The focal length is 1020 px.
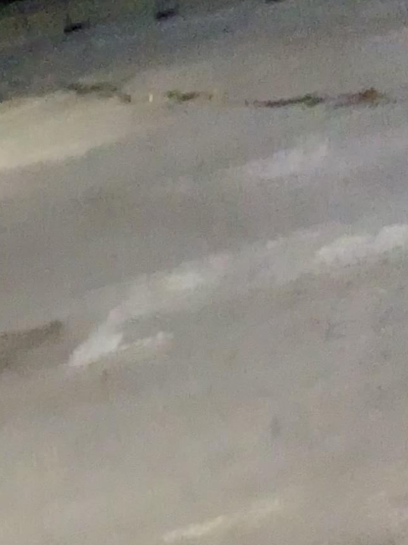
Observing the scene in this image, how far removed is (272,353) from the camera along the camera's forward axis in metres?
3.86

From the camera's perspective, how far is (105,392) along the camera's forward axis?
12.5 feet

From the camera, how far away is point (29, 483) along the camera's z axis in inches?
125

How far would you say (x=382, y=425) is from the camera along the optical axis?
10.1 feet

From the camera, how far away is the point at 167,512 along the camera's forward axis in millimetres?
2851

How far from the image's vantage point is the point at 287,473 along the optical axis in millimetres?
2917
